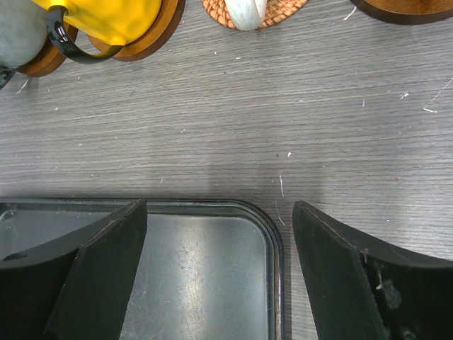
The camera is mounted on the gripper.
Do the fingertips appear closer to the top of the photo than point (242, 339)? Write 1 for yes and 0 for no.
1.
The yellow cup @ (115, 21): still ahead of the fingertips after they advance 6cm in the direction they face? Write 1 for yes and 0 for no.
1
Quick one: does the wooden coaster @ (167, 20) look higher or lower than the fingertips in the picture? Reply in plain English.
In the picture, the wooden coaster @ (167, 20) appears higher than the fingertips.
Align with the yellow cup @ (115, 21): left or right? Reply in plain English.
Compared with the jaws, the yellow cup @ (115, 21) is off to the left.
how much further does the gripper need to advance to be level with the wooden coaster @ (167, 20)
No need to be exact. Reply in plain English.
The approach depth from the fingertips to the wooden coaster @ (167, 20) is about 17cm.
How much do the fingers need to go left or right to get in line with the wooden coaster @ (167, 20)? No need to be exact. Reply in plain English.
The horizontal offset in the image from the tool tip to the wooden coaster @ (167, 20) is 5cm to the left.
